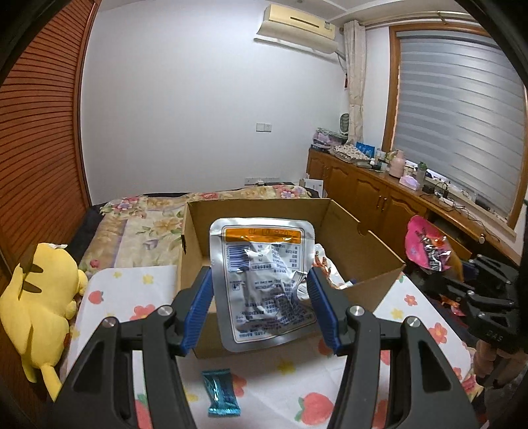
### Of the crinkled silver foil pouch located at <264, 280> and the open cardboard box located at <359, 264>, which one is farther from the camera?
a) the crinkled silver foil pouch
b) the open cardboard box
b

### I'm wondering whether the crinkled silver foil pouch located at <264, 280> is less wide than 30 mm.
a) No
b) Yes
a

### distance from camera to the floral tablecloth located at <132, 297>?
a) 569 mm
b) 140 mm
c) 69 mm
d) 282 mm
d

